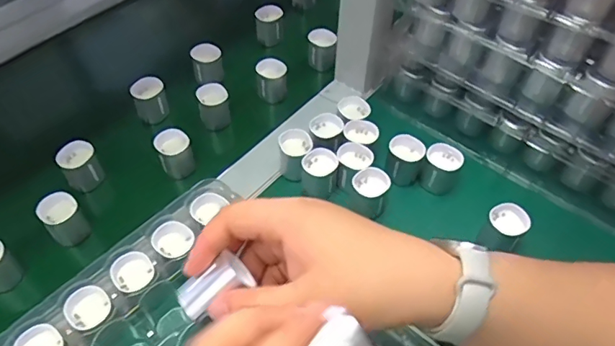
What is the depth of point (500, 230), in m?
0.389
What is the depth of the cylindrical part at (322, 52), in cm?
54.9
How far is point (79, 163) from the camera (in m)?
0.428
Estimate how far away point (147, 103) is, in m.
0.482
